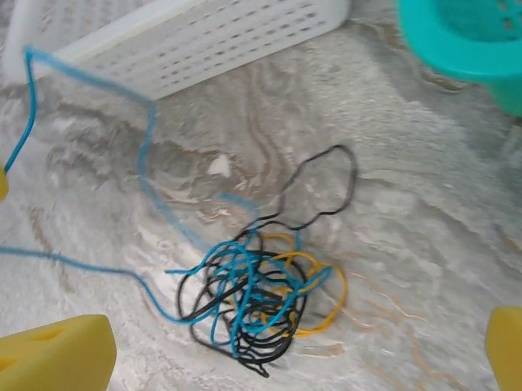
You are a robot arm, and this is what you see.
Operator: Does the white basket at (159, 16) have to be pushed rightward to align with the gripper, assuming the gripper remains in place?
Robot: yes
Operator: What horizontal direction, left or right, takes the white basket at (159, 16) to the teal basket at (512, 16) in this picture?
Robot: right
